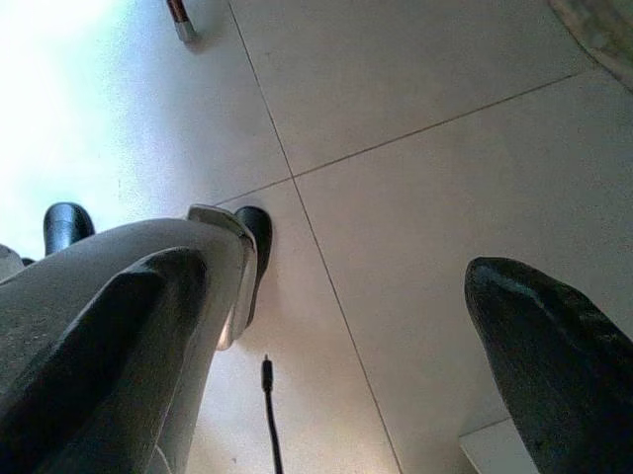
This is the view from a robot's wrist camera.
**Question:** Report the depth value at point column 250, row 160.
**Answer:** ~61.8 centimetres

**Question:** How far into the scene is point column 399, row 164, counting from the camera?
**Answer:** ~62.5 centimetres

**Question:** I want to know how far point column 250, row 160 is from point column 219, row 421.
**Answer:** ~41.4 centimetres

